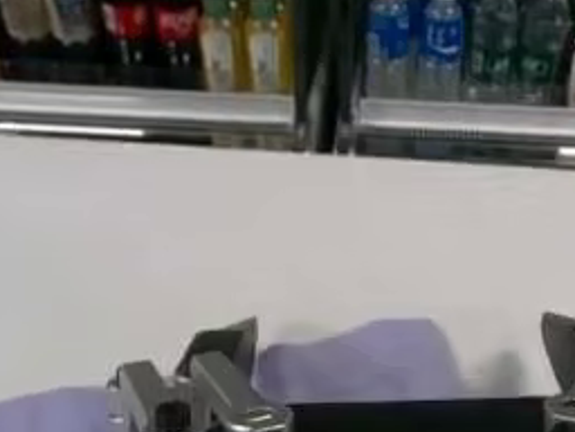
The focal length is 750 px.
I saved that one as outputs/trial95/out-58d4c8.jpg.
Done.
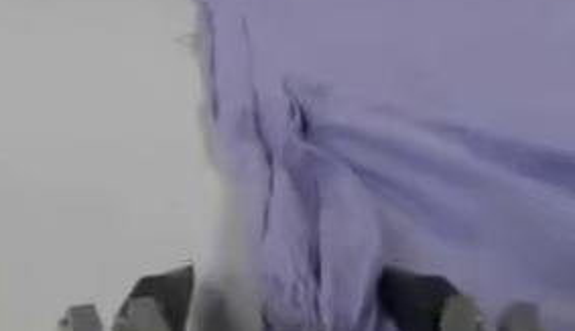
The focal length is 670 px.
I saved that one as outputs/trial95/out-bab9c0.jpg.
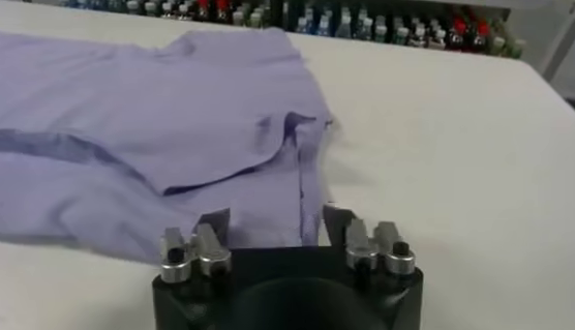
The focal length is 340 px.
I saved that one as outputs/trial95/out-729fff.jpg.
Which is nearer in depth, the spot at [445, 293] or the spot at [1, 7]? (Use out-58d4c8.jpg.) the spot at [445, 293]
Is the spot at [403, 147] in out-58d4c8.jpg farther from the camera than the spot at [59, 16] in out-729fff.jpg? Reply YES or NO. YES
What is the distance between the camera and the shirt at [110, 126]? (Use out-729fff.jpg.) around 329 millimetres
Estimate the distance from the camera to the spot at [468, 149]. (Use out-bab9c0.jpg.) around 313 millimetres
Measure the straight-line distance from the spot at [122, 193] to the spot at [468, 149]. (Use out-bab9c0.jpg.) around 157 millimetres
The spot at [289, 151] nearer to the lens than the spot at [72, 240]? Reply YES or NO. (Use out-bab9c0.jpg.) NO
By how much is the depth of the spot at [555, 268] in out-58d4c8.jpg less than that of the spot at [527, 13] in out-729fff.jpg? 1141 millimetres
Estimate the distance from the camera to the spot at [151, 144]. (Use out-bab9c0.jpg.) around 309 millimetres
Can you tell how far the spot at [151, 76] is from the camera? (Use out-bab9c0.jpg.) around 353 millimetres
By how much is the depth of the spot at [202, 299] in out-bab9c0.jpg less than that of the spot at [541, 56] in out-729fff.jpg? 1051 millimetres
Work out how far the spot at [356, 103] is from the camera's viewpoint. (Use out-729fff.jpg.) around 393 millimetres
